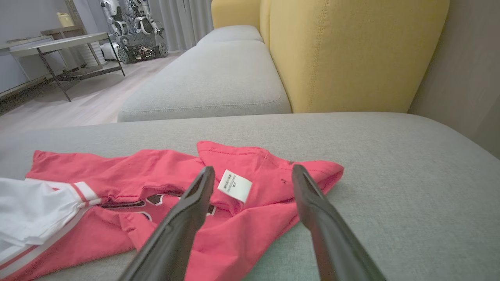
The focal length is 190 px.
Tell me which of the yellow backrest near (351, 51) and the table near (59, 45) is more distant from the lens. the table
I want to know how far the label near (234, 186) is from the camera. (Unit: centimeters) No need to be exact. 20 centimeters
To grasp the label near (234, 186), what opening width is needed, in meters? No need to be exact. 0.03 meters
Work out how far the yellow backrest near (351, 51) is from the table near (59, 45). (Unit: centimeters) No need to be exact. 221 centimeters
